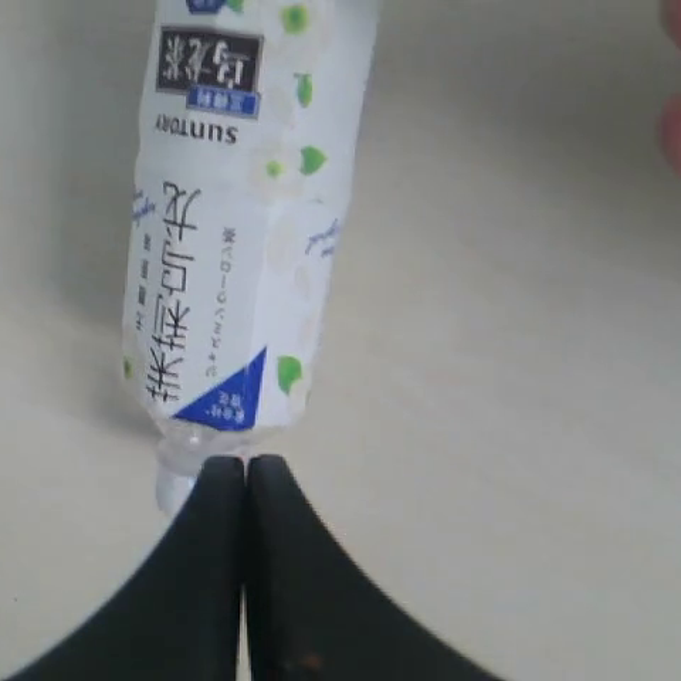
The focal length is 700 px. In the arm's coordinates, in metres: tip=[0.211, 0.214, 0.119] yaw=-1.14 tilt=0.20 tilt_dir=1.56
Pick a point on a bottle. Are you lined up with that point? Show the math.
Bottle: at (254, 85)
Going straight down, the gripper lands at: (294, 358)
Offset right in the picture ≈ -0.013 m
Offset up in the picture ≈ 0.073 m
Picture right, in the arm's axes = (cos(yaw), sin(yaw)) = (cos(-1.14), sin(-1.14)) = (0.418, -0.909)
Picture up, in the arm's axes = (-sin(yaw), cos(yaw)) = (0.909, 0.418)
Move = offset right × picture right + offset up × picture up = -0.013 × (0.418, -0.909) + 0.073 × (0.909, 0.418) = (0.061, 0.042) m
New position = tip + move = (0.211, 0.214) + (0.061, 0.042) = (0.272, 0.256) m
Distance to move = √(0.061² + 0.042²) = 0.074 m
Lined up (within 0.02 m)? 0.074 ≥ 0.02, so no
